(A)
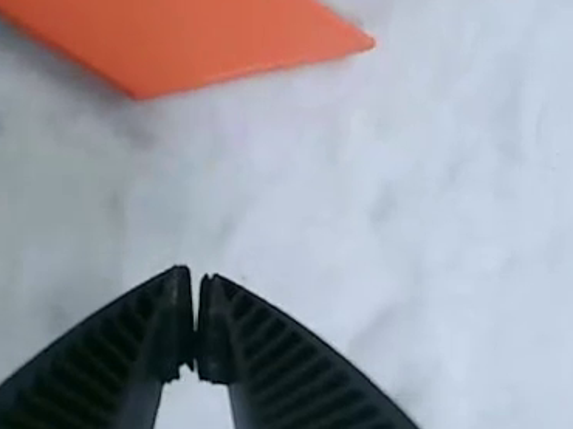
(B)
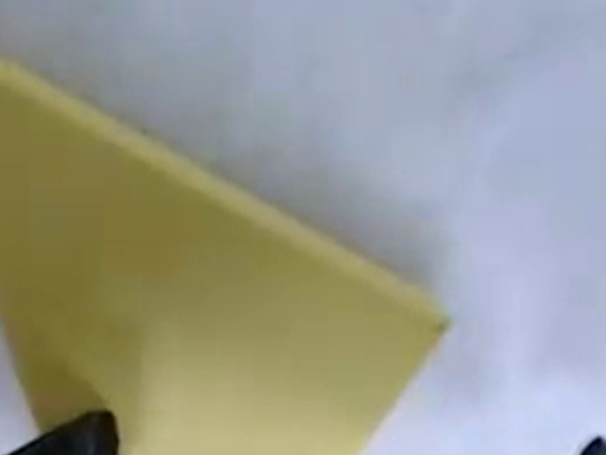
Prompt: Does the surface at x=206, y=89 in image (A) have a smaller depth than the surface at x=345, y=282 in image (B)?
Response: No.

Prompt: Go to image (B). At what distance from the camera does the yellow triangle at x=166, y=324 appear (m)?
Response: 0.116

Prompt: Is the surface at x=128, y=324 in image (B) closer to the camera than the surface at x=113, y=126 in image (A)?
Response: Yes.

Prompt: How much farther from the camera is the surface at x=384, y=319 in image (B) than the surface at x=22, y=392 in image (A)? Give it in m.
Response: 0.024

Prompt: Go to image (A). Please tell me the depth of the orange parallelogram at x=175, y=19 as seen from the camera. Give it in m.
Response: 0.131

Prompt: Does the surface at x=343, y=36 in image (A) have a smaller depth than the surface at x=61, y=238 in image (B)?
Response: No.

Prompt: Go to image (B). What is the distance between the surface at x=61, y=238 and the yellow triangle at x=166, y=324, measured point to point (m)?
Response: 0.015

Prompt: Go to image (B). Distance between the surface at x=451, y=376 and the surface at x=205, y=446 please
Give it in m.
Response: 0.030

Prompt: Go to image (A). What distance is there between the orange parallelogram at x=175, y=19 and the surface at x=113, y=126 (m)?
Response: 0.024

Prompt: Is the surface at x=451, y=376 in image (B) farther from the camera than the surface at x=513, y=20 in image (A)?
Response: No.

